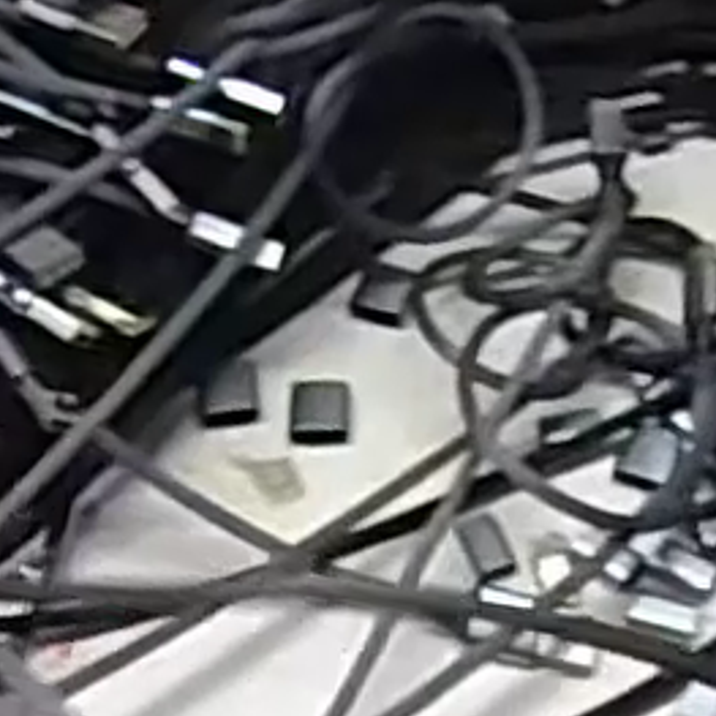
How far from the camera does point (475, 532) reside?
385 millimetres

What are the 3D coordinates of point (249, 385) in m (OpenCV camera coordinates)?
(-0.026, 0.007, 0.410)

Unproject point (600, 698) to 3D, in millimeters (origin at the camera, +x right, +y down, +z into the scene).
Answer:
(51, 72, 359)

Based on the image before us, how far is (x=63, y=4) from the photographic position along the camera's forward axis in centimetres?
40.0

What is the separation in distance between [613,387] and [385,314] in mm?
59

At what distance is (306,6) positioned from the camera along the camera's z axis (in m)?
0.361

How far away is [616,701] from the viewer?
1.177 ft

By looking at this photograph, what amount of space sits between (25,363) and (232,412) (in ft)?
0.207

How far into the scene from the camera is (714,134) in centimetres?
45.3

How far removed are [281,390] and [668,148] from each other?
0.411ft

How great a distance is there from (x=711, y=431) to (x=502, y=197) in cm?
8.4

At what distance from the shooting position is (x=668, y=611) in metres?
0.368

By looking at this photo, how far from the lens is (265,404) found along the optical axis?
0.407 meters

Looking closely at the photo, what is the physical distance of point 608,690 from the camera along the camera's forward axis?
14.17 inches

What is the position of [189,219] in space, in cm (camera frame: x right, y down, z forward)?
(-3.8, -3.1, 38.5)

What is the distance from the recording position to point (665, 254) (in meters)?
0.423
